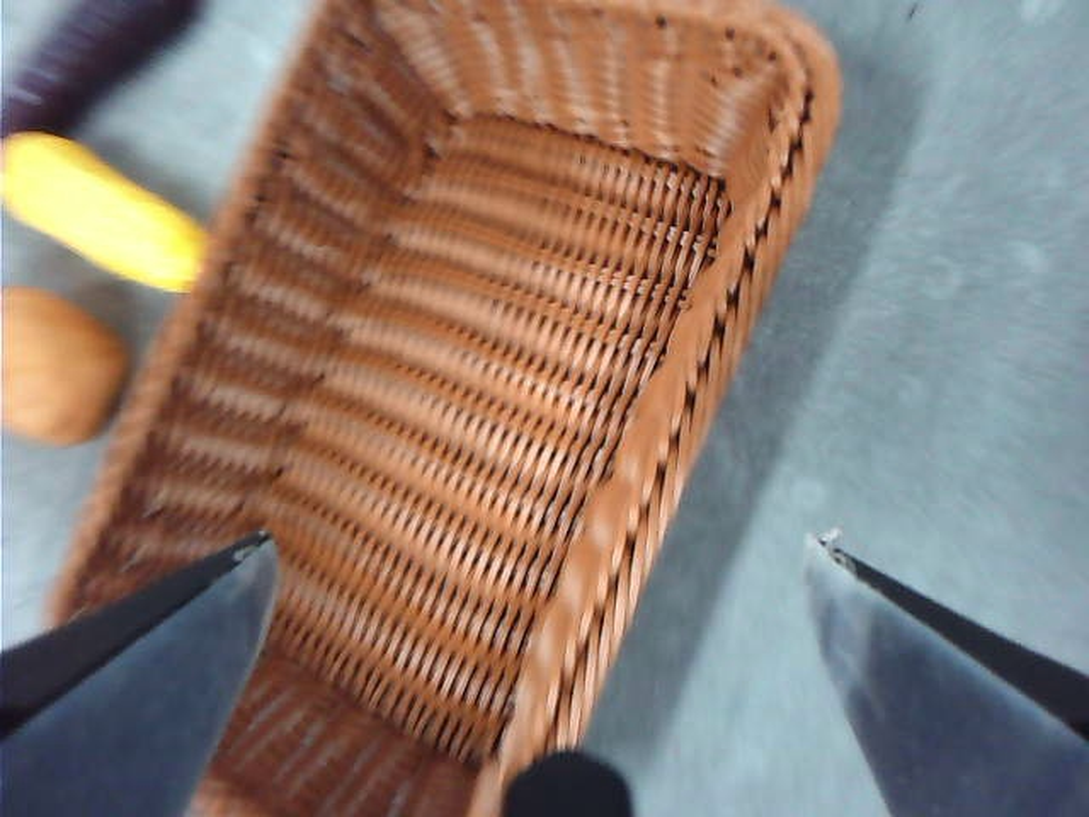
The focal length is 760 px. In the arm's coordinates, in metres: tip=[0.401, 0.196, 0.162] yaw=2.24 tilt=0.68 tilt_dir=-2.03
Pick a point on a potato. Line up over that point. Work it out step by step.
Potato: pixel (51, 361)
Going straight down, the gripper lands at: (640, 564)
Gap right in the picture ≈ -0.249 m
Gap up in the picture ≈ 0.083 m
Picture right, in the arm's axes = (cos(yaw), sin(yaw)) = (cos(2.24), sin(2.24)) = (-0.620, 0.784)
Picture up, in the arm's axes = (-sin(yaw), cos(yaw)) = (-0.784, -0.620)
Move = gap right × picture right + gap up × picture up = -0.249 × (-0.620, 0.784) + 0.083 × (-0.784, -0.620) = (0.089, -0.247) m
Goal = tip + move = (0.401, 0.196) + (0.089, -0.247) = (0.490, -0.051) m
Distance to move = √(0.089² + (-0.247)²) = 0.263 m
Lined up before the move (within 0.02 m)? 0.263 ≥ 0.02, so no
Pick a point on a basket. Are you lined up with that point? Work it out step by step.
Basket: pixel (513, 377)
Going straight down, the gripper lands at: (640, 564)
Gap right in the picture ≈ -0.060 m
Gap up in the picture ≈ 0.071 m
Picture right, in the arm's axes = (cos(yaw), sin(yaw)) = (cos(2.24), sin(2.24)) = (-0.620, 0.784)
Picture up, in the arm's axes = (-sin(yaw), cos(yaw)) = (-0.784, -0.620)
Move = gap right × picture right + gap up × picture up = -0.060 × (-0.620, 0.784) + 0.071 × (-0.784, -0.620) = (-0.018, -0.091) m
Goal = tip + move = (0.401, 0.196) + (-0.018, -0.091) = (0.383, 0.105) m
Distance to move = √((-0.018)² + (-0.091)²) = 0.093 m
Lined up (within 0.02 m)? 0.093 ≥ 0.02, so no
